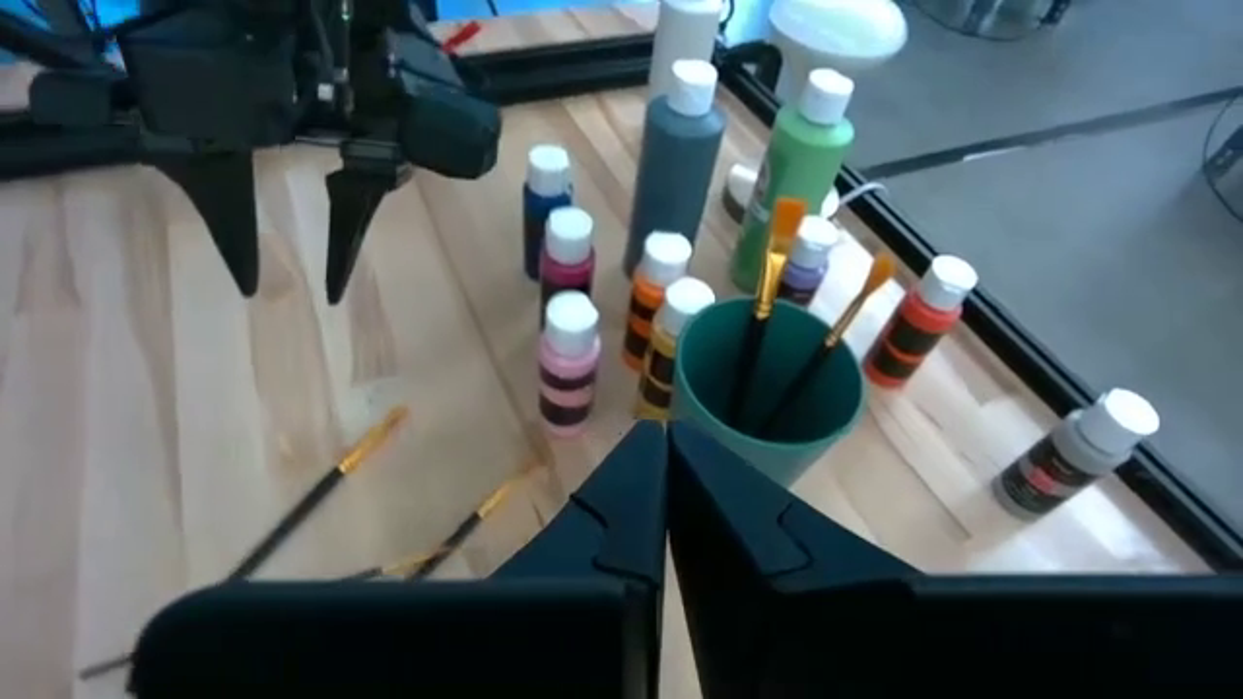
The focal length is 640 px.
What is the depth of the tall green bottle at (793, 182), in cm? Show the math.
Actual span ≈ 4.4 cm
Endpoints: (762, 168), (823, 196)
Span in pixels = √((823 − 762)² + (196 − 168)²) = 67 px
Depth = focal length × actual span ÷ span in pixels = 640 × 4.4 ÷ 67 = 42.0 cm
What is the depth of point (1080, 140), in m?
2.380
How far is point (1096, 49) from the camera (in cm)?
289.4
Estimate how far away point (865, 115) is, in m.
2.310
